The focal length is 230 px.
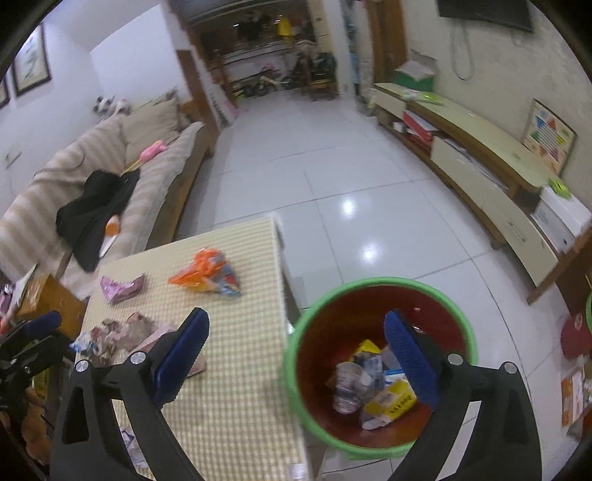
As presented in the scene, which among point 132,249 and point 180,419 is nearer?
point 180,419

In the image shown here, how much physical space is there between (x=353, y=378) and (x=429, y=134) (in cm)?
133.1

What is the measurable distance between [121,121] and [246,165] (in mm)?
1160

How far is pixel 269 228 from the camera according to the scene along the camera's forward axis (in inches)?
17.87

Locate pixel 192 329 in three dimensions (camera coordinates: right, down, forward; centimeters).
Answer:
(-4.8, 3.7, 9.3)

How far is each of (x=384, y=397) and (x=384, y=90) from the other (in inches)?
75.05

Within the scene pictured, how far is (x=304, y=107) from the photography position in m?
2.439

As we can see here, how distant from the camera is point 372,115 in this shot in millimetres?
1936

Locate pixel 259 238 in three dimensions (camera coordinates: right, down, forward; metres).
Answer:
(-0.072, -0.021, 0.441)

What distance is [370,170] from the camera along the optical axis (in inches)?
51.53

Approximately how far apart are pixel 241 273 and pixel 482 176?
1109 mm

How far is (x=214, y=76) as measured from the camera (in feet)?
7.723

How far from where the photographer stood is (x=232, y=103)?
9.572 ft

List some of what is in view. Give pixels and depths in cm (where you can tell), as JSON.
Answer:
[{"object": "glossy white tiled floor", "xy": [333, 155], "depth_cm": 149.5}, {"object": "striped sofa", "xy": [74, 184]}, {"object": "long low cabinet", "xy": [481, 155], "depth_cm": 72.7}]

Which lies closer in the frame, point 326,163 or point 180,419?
point 180,419

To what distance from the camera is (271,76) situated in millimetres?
3439

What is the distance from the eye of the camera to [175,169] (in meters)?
1.090

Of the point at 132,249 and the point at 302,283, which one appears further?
the point at 302,283
